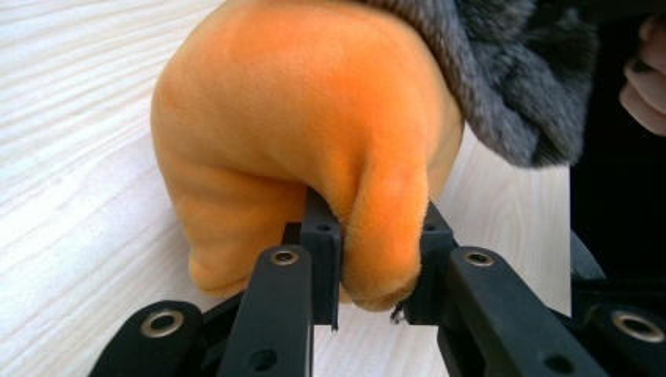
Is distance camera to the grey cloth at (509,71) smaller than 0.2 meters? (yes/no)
yes
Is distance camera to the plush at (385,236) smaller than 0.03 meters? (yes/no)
no
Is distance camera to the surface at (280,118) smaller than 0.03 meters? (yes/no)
no
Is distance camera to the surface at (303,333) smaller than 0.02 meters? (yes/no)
no
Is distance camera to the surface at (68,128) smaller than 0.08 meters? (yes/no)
no
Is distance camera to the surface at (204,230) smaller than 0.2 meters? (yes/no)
yes
